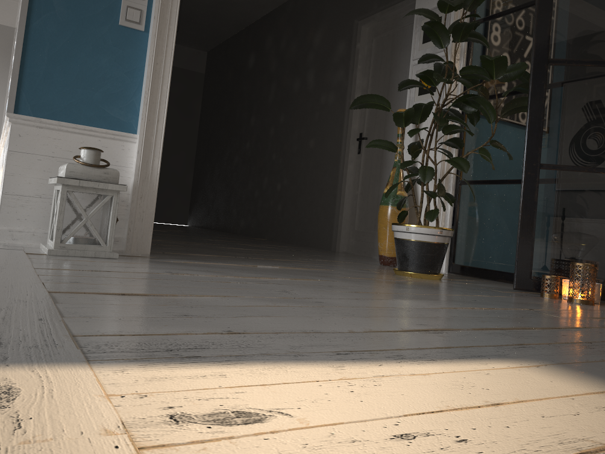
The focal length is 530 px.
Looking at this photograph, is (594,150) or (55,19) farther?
(594,150)

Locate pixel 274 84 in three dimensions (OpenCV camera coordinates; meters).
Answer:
(-0.35, -1.80, 6.64)

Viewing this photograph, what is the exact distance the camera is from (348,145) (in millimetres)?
5200

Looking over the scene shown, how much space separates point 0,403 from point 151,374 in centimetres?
21

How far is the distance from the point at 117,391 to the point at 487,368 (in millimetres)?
685

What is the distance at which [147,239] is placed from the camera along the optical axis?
2.71 meters

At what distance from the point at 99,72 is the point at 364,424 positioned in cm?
239

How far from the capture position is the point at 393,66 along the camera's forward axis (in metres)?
4.83

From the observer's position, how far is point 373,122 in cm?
502

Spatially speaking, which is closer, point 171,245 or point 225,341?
point 225,341

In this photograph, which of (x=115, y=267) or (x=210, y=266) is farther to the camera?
(x=210, y=266)

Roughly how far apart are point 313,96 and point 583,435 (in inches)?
211

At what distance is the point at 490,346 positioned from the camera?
4.11 ft

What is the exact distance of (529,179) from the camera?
2.76 meters

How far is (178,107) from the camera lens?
8829 millimetres

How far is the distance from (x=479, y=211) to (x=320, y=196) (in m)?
2.16

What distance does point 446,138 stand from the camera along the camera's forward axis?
373 centimetres

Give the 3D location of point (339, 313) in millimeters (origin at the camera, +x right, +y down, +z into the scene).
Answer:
(102, 238, 1491)

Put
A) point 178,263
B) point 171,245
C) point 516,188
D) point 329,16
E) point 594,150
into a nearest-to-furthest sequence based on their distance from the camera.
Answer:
point 178,263 < point 594,150 < point 516,188 < point 171,245 < point 329,16

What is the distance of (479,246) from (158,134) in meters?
2.18

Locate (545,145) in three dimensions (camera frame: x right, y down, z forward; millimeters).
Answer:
(1260, -423, 2753)

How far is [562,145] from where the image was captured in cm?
273

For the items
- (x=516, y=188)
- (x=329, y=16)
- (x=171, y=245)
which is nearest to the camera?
(x=516, y=188)
